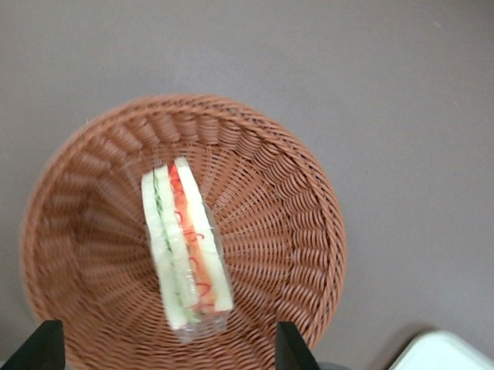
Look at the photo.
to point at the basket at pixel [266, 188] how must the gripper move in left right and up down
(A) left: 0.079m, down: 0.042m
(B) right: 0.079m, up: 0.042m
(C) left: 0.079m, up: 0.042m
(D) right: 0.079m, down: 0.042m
(B) right: 0.079m, up: 0.042m
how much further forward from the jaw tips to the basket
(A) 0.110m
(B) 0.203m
(B) 0.203m
